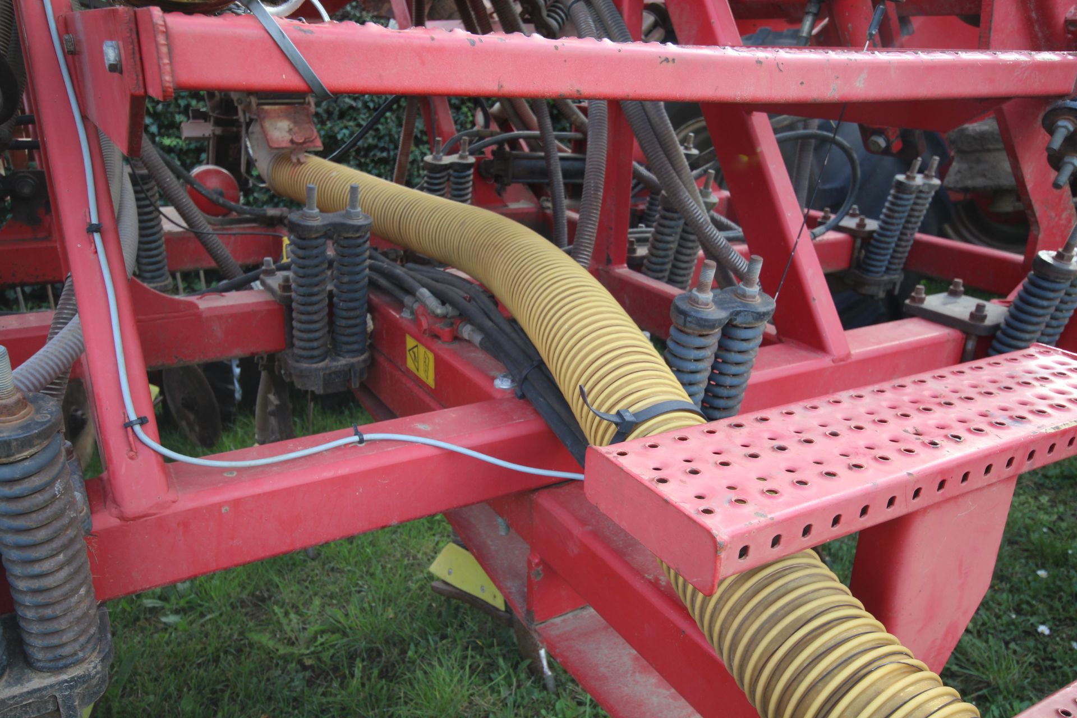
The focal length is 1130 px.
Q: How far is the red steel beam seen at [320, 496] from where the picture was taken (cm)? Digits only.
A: 155.8
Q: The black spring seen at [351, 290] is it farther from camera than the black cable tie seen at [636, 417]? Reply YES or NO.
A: YES.
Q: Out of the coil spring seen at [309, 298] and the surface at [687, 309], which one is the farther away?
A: coil spring seen at [309, 298]
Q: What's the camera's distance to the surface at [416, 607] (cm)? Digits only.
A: 234.9
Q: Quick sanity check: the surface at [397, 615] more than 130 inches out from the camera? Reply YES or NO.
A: NO.
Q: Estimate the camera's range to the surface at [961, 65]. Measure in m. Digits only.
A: 1.777
